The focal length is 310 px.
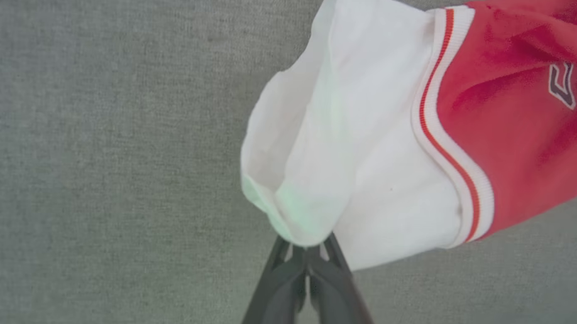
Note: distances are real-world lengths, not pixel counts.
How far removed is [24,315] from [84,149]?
3.44 inches

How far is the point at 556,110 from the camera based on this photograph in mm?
166

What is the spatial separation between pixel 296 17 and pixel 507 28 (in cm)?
10.8

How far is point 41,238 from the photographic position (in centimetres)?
14.8

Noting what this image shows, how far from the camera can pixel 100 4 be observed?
0.481 ft

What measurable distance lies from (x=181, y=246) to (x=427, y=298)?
0.471 feet

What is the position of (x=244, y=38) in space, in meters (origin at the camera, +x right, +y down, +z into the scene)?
(-0.021, -0.060, 0.153)

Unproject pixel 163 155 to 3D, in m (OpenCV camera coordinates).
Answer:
(-0.059, -0.003, 0.151)

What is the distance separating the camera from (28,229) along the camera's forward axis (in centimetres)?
14.7

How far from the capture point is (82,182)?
0.486 feet

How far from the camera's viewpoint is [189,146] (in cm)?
15.2

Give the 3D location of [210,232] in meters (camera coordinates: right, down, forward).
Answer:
(-0.038, 0.035, 0.156)

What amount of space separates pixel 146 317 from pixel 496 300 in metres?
0.209

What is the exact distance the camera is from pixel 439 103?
0.149 meters

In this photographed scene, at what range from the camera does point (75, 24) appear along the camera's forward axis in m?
0.146

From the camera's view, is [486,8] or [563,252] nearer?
[486,8]

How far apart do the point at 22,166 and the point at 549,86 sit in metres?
0.277

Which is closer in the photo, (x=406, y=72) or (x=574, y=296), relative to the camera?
(x=406, y=72)

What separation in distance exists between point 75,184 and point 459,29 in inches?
7.81

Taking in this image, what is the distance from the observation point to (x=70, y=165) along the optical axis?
14.7 centimetres
